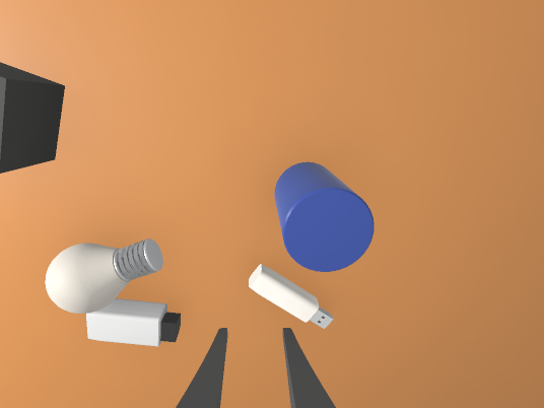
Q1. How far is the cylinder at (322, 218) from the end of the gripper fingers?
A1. About 5.7 cm.

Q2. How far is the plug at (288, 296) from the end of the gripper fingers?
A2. About 4.0 cm.

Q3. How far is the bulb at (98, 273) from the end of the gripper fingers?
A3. About 7.6 cm.

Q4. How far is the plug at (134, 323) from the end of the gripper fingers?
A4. About 7.4 cm.

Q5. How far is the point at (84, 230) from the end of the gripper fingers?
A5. About 10.6 cm.

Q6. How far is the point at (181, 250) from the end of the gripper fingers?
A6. About 6.4 cm.

